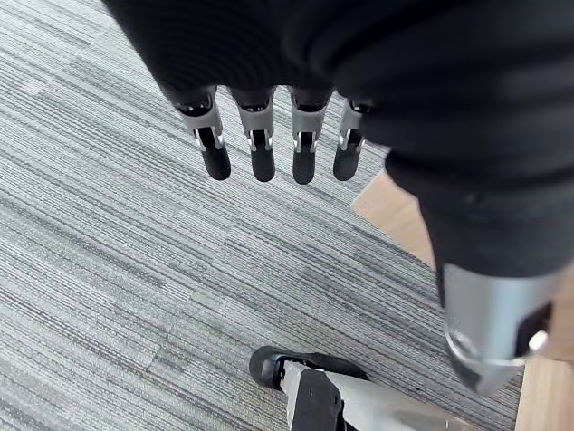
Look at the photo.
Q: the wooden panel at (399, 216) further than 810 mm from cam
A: No
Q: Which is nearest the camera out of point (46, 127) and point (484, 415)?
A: Point (484, 415)
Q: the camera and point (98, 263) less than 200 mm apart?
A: No
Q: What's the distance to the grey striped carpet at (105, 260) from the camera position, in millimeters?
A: 472 mm
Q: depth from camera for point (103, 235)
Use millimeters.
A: 485 mm
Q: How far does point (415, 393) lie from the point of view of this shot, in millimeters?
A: 454 mm
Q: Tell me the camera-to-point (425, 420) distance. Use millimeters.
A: 204 mm
